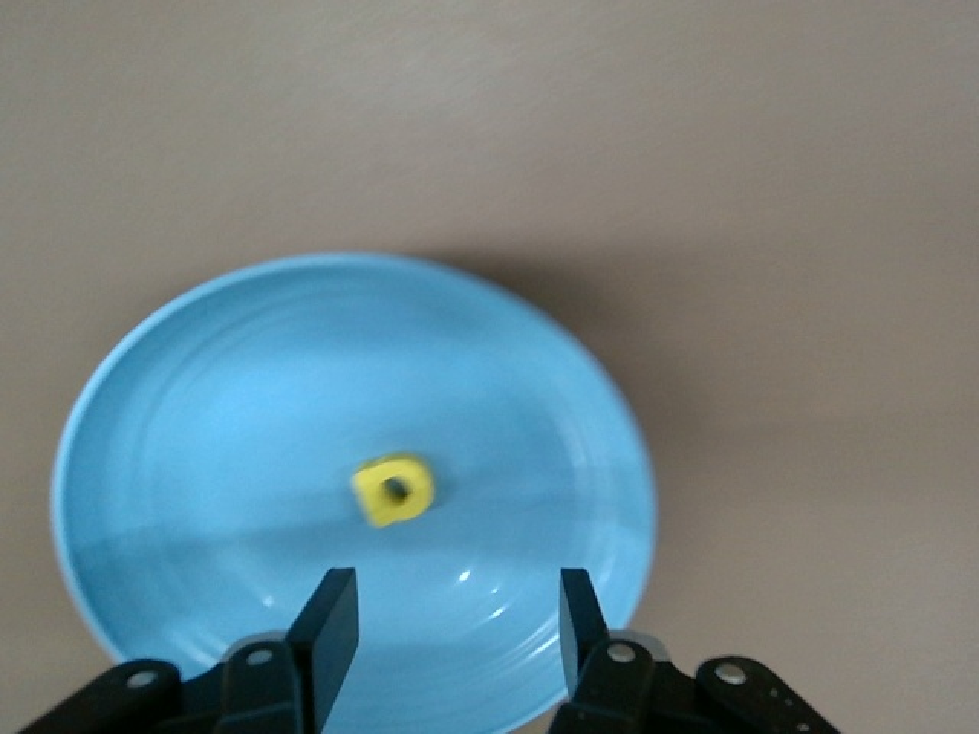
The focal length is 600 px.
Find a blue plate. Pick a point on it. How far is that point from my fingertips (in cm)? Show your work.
Where the fingertips would meet: at (457, 597), depth ~ 16.4 cm
Blue plate: at (230, 428), depth ~ 20.3 cm
Ahead = object depth - fingertip depth = 20.3 - 16.4 = 3.9 cm
Right of the fingertips ~ -8.1 cm
Down from the fingertips ~ -4.3 cm
Distance = sqrt(ahead**2 + right**2 + down**2) = sqrt(3.9**2 + (-8.1)**2 + (-4.3)**2) = 10.0 cm
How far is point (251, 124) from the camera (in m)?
0.18
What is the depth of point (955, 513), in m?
0.24
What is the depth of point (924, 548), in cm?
24.9
